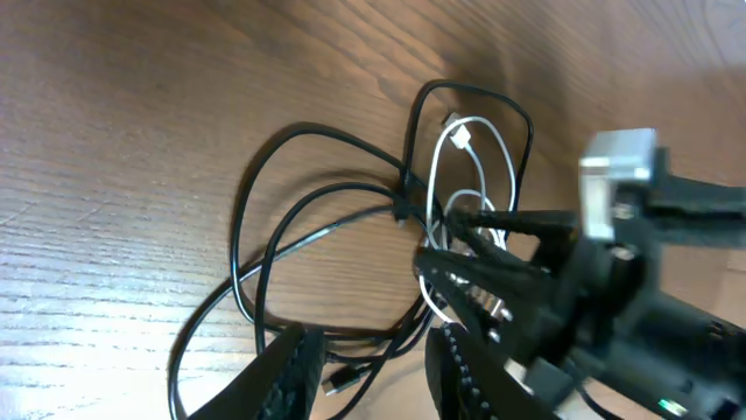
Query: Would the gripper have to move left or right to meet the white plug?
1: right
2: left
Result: 1
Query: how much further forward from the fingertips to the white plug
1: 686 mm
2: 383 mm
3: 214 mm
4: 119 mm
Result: 3
